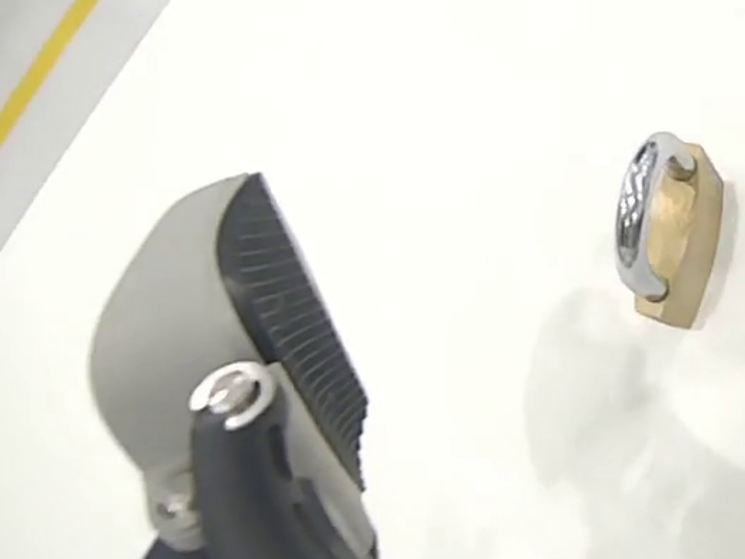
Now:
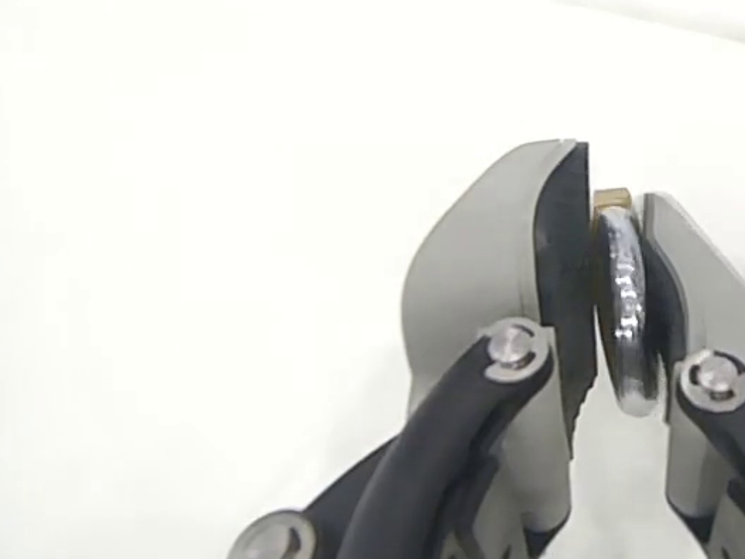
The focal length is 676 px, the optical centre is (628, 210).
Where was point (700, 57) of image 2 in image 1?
out of view
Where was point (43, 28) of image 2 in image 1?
[342, 21]
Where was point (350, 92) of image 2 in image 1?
[565, 85]
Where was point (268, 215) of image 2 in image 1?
[491, 180]
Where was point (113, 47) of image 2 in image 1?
[391, 38]
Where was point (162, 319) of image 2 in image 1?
[403, 254]
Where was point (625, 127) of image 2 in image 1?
out of view
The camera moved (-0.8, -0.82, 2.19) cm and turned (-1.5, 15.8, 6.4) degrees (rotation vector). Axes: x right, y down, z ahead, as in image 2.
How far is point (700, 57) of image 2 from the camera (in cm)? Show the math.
Same point in image 1: out of view, so can't triangulate
Depth ≈ 18.0 cm
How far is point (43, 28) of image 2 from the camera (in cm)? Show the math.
Same point in image 1: (342, 21)
Lens distortion: too large to triangulate
Depth ≈ 19.2 cm
